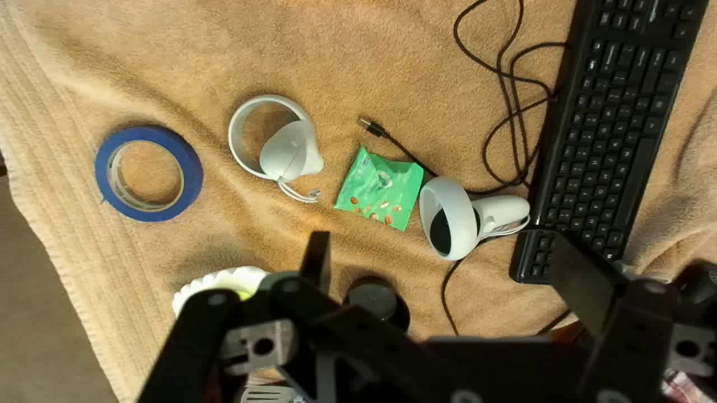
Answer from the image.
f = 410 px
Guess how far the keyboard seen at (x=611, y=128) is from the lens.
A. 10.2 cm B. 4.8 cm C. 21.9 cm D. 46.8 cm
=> D
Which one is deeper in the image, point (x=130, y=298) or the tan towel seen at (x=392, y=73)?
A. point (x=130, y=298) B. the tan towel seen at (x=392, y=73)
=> A
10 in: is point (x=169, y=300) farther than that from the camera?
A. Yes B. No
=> A
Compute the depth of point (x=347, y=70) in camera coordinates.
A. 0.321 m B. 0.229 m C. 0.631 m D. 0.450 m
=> D
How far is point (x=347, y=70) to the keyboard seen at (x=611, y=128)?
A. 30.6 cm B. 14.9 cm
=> A
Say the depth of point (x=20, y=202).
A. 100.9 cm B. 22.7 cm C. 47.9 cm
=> C
